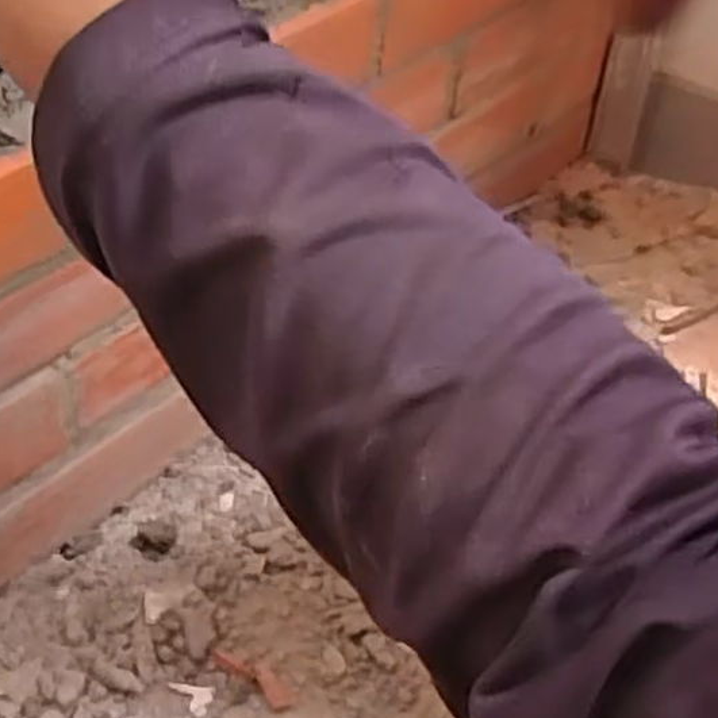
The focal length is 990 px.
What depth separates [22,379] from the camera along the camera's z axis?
1.724 feet

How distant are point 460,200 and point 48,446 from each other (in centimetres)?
38.5

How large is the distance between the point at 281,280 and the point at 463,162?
617mm

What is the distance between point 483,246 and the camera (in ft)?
0.823

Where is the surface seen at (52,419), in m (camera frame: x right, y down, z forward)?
(-0.180, 0.036, 0.559)

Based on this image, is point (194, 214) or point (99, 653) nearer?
point (194, 214)

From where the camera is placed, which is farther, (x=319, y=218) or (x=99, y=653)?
(x=99, y=653)

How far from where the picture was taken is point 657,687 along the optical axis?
0.203 m

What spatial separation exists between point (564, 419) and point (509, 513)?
0.086ft

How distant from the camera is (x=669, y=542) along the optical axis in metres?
0.225

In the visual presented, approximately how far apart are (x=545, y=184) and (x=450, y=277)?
0.718 meters

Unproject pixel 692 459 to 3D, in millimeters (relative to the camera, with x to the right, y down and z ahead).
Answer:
(73, 22, 236)

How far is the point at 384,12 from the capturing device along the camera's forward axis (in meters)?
0.618

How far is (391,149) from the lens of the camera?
26.0 cm

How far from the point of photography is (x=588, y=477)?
226 millimetres

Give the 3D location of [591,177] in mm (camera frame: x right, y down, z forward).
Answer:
(207, -166, 945)

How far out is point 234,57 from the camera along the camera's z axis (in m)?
0.252

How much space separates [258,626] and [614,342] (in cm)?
38.7

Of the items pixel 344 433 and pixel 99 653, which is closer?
pixel 344 433

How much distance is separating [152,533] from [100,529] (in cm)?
4.7

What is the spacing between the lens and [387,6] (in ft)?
2.021
